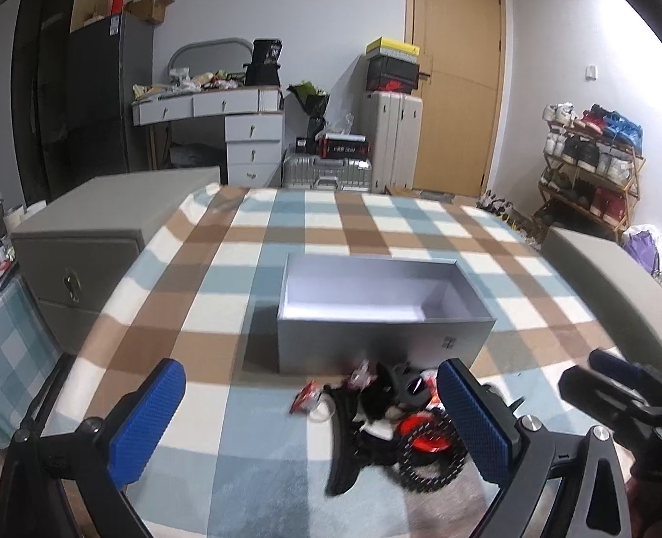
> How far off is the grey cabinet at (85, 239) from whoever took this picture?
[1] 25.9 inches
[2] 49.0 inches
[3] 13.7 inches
3
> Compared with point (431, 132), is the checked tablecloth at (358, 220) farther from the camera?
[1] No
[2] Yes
1
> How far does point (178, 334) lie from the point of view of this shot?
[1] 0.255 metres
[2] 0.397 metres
1
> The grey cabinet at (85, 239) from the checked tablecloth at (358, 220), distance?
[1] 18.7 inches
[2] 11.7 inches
1
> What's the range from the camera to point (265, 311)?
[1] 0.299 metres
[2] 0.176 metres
1
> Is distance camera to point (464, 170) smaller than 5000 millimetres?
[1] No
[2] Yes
2
